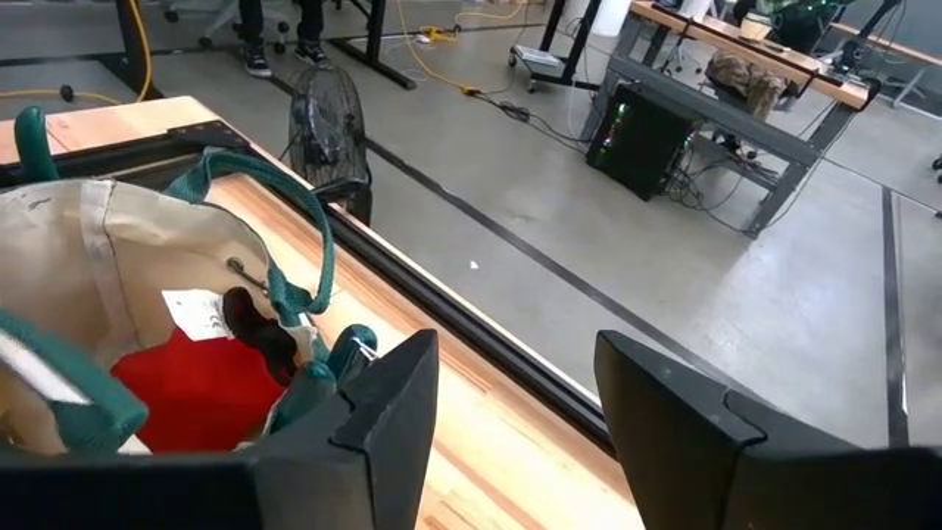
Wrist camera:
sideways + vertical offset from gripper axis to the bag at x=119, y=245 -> Left by 22.1 centimeters, down by 3.0 centimeters.
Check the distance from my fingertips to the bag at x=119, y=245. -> 27.8 centimeters.
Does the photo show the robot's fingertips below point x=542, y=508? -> No.
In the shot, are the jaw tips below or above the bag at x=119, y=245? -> Below.
